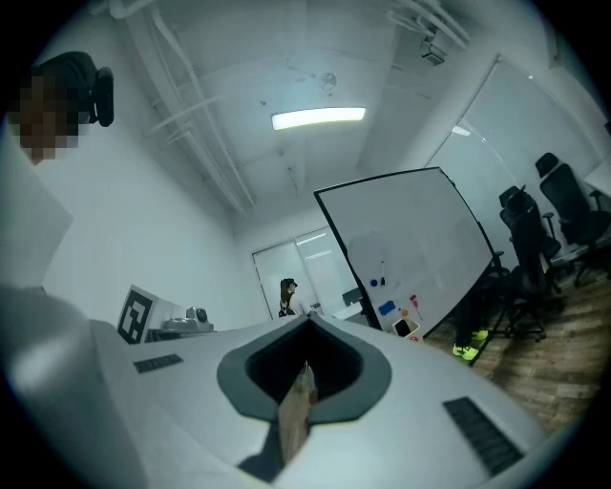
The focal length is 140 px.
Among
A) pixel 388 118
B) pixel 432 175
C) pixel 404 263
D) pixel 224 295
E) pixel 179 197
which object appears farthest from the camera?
pixel 388 118

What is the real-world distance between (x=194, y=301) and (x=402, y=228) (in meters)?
1.858

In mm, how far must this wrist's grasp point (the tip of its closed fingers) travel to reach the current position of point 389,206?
831

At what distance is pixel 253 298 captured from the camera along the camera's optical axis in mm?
2528

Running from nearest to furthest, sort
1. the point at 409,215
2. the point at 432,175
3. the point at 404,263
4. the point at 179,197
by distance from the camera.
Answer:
the point at 404,263, the point at 409,215, the point at 432,175, the point at 179,197

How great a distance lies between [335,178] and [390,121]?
68.22 inches

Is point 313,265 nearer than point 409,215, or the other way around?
point 409,215

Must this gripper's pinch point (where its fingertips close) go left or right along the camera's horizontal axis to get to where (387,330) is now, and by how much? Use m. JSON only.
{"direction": "right", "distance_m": 0.352}

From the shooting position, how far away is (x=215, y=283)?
66.93 inches

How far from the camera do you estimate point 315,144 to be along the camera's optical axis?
2.447 m

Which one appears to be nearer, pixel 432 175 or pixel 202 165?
pixel 432 175

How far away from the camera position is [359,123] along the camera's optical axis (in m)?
2.264

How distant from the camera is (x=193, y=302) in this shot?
1180mm

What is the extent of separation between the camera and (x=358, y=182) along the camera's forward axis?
792 millimetres

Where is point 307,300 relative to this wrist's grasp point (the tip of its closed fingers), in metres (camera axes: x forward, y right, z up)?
(2.400, 0.022, -0.969)

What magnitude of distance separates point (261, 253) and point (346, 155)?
286.4cm

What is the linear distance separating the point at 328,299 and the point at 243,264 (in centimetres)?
177.2

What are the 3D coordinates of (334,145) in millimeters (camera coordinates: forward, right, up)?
(2609, 565, 2010)

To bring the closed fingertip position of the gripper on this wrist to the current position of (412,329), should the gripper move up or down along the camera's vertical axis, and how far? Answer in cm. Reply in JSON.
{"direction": "down", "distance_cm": 29.7}

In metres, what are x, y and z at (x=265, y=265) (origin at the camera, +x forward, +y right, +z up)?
(2.733, -0.799, -0.433)

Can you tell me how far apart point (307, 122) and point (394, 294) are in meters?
1.853

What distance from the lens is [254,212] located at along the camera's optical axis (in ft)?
10.138

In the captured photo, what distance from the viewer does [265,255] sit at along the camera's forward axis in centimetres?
279.7

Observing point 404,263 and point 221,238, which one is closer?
point 404,263

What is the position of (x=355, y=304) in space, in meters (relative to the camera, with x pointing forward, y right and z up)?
(2.377, 0.858, -1.069)

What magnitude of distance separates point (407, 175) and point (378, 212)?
470 millimetres

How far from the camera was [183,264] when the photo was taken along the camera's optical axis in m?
1.237
